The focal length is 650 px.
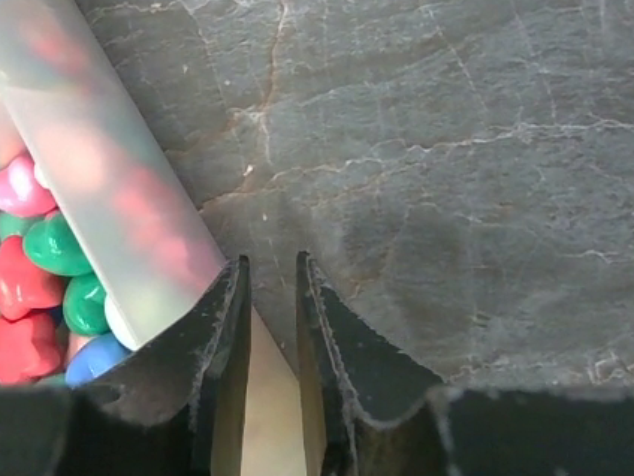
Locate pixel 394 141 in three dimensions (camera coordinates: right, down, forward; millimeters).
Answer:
(20, -26, 174)

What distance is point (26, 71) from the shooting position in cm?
15.1

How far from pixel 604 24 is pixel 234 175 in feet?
0.343

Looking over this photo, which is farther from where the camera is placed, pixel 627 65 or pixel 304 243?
pixel 304 243

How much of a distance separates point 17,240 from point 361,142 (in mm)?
102

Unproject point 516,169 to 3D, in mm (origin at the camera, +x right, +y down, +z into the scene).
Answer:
(50, -17, 165)

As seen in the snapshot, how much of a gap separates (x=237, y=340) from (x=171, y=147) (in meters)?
0.107

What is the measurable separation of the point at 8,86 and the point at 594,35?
14.0 cm

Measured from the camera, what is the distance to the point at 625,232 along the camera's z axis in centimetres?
15.9

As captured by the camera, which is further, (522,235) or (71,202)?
(522,235)

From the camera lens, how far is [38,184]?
176 millimetres

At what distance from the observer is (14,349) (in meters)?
0.183

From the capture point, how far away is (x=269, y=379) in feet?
0.572

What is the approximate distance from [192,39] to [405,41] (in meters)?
0.064

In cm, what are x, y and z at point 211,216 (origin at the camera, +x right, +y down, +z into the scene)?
(-3.2, -0.7, 19.2)

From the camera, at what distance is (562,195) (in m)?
0.162

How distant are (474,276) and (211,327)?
9.2 centimetres

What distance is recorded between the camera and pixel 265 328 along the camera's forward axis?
18.5 cm

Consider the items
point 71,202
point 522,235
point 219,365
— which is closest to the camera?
point 219,365

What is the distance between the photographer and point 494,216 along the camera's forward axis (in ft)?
0.551

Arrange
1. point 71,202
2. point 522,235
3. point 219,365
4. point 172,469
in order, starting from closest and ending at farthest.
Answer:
point 172,469, point 219,365, point 71,202, point 522,235

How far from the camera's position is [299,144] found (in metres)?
0.182

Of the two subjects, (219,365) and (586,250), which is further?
(586,250)
